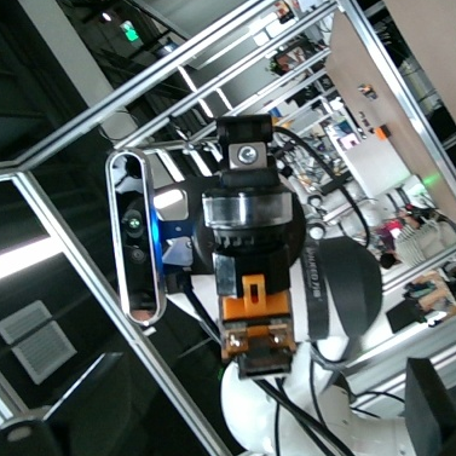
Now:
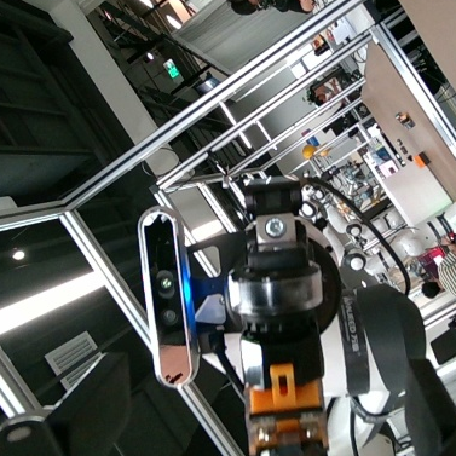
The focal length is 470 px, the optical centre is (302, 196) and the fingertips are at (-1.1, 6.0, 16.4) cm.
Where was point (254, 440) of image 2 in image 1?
[226, 346]
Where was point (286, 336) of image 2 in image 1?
[257, 249]
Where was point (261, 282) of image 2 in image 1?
[235, 197]
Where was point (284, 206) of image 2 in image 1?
[256, 136]
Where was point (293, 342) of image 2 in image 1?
[264, 254]
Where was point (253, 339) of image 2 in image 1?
[226, 253]
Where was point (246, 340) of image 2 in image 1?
[219, 254]
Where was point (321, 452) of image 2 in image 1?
[288, 357]
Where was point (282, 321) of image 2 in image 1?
[254, 234]
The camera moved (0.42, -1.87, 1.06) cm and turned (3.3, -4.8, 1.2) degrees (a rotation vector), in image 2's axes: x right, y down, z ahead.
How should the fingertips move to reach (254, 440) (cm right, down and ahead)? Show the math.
Same point in image 1: (226, 346)
Lens distortion: small
Corrected for the turn = (226, 346) rotated by (-3.3, 4.8, -1.2) degrees = (268, 376)
Shift in y = 376 - 440 = -64 px
Pixels from centre = 376 - 196 = 180 px
Depth = (focal length × move down - pixels from centre × move ahead) / shift = (470 × (-1.87) - 180 × 1.06) / (-64) = (-878.9 - 190.8) / (-64) = -1069.7 / (-64) = 16.7 cm
Right of the camera = (x - centre x) × depth / focal length = (254 - 302) × 16.7 / 470 = -1.7 cm
Down from the camera = (y - centre y) × depth / focal length = (440 - 196) × 16.7 / 470 = 8.7 cm
From the fingertips = (right, down, depth) - fingertips = (-1.7, 8.7, 16.7) - (-1.1, 6.0, 16.4) = (-0.6, 2.7, 0.3) cm
If I closed now, would that point be between the fingertips? no
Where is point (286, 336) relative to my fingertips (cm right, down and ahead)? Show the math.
Same point in image 1: (257, 249)
Lens distortion: small
Corrected for the turn = (257, 249) rotated by (-3.3, 4.8, -1.2) degrees = (298, 277)
Shift in y = 277 - 336 = -59 px
Pixels from centre = 277 - 196 = 81 px
Depth = (focal length × move down - pixels from centre × move ahead) / shift = (470 × (-1.87) - 81 × 1.06) / (-59) = (-878.9 - 85.86) / (-59) = -964.76 / (-59) = 16.4 cm
Right of the camera = (x - centre x) × depth / focal length = (286 - 302) × 16.4 / 470 = -0.6 cm
Down from the camera = (y - centre y) × depth / focal length = (336 - 196) × 16.4 / 470 = 4.9 cm
From the fingertips = (right, down, depth) - fingertips = (-0.6, 4.9, 16.4) - (-1.1, 6.0, 16.4) = (0.5, -1.1, 0.0) cm
If I closed now, would that point be between the fingertips? maybe
